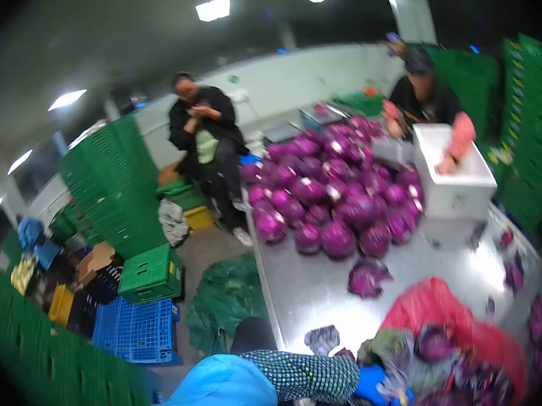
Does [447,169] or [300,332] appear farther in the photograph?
[447,169]

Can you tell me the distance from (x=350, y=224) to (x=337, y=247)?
94 millimetres

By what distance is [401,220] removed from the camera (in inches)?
25.07

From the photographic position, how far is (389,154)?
82.4cm

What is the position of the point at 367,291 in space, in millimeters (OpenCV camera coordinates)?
(308, 285, 570)

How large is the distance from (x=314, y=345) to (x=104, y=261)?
200.0cm

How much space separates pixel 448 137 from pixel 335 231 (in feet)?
2.724

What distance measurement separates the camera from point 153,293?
4.764 feet

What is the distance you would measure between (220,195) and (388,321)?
1650mm

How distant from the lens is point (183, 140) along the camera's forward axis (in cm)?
149.5

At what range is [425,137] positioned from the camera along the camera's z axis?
766mm

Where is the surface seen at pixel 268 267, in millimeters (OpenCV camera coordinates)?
(-10, 245, 764)

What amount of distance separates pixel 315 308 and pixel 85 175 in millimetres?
1757

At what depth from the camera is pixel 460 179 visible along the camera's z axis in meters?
0.578

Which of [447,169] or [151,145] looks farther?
[151,145]

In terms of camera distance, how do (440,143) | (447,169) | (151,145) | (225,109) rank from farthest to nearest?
(151,145) → (225,109) → (440,143) → (447,169)

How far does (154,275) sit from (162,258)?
201mm

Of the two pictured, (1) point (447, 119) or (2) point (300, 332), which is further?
(1) point (447, 119)

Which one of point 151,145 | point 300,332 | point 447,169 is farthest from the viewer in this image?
point 151,145

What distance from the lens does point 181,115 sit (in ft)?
4.421

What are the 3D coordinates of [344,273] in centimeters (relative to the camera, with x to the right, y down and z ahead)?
(24.8, 24.1, 64.7)

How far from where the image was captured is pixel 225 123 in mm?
1495

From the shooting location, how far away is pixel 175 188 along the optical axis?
81.09 inches
